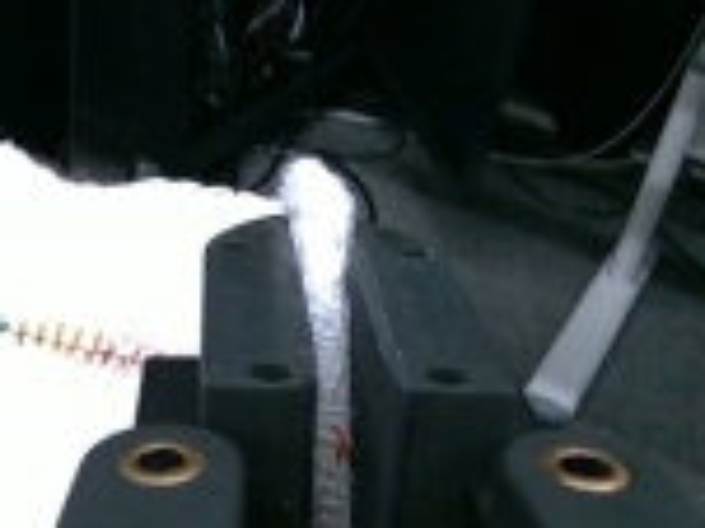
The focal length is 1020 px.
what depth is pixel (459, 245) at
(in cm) Roughly 170.7 cm
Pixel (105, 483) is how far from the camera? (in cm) Roughly 6.5 cm
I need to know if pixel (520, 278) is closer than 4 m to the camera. Yes
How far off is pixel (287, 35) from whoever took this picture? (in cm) Roughly 182.6 cm
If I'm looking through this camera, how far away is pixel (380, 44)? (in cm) Roughly 194.5 cm
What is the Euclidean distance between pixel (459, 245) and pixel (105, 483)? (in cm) Roughly 165.2 cm
